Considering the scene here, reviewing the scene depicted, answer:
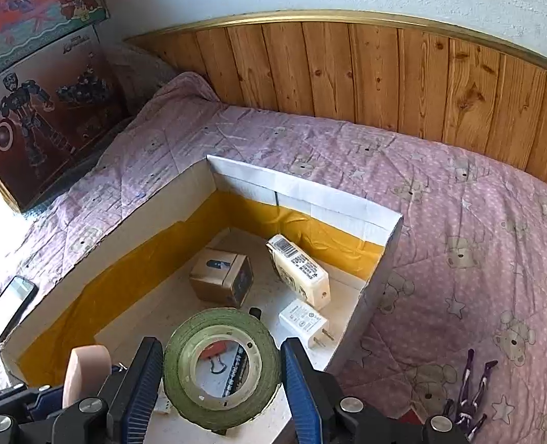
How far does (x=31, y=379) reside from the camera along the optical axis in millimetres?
204

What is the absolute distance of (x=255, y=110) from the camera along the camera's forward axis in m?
0.695

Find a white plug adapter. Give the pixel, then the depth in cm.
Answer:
(303, 320), 28.9 cm

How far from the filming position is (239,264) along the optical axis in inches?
12.48

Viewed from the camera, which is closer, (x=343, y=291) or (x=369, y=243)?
(x=369, y=243)

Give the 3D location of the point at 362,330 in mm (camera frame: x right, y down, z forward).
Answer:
(85, 97, 271)

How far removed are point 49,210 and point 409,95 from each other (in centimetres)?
74.7

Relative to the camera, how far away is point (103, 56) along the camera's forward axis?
2.284ft

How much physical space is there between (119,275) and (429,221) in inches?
15.24

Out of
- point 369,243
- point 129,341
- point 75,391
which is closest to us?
point 75,391

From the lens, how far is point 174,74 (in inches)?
28.72

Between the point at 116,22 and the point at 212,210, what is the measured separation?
2.490 ft

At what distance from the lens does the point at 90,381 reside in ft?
0.367

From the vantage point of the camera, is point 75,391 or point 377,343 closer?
point 75,391

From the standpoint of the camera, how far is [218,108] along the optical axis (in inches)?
28.71

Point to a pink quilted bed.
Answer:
[502, 249]

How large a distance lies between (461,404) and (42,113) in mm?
925

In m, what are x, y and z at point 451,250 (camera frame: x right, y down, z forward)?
(0.229, 0.029, 0.355)

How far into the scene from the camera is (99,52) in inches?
26.77
